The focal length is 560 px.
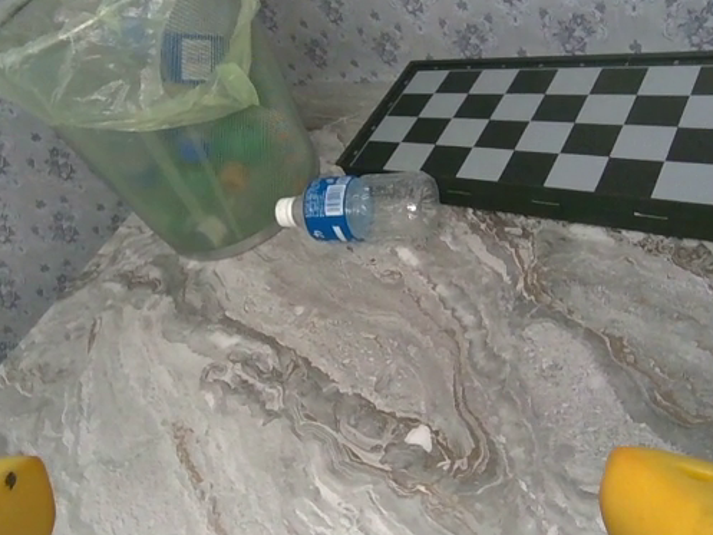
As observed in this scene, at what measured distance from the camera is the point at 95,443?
517mm

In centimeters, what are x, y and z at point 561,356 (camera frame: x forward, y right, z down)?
(41.4, 14.8, 6.4)

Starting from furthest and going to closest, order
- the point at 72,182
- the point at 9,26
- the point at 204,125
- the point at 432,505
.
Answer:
the point at 72,182 → the point at 9,26 → the point at 204,125 → the point at 432,505

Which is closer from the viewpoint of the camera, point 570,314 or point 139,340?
point 570,314

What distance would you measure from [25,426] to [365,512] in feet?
1.302

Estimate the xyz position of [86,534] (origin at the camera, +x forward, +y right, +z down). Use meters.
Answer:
(0.454, -0.227, 0.225)

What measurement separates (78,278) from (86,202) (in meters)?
0.123

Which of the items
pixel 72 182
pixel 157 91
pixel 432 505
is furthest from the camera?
pixel 72 182

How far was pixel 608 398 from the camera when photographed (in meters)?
0.384

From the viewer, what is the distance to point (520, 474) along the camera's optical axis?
37.1 cm

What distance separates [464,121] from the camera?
0.562 m

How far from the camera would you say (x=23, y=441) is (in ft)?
1.813

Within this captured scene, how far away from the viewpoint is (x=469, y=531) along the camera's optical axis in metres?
0.360

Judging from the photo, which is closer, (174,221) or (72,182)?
(174,221)

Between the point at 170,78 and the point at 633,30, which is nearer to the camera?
the point at 170,78

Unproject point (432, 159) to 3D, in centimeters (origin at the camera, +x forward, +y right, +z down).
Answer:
(54.1, 7.2, -10.3)

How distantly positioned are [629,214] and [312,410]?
294mm

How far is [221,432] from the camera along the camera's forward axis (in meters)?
0.474

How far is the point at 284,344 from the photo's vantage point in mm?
513

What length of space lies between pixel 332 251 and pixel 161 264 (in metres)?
0.229

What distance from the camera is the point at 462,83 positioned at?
1.978 ft

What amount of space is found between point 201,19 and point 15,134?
0.395 metres

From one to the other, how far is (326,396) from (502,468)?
0.151 m
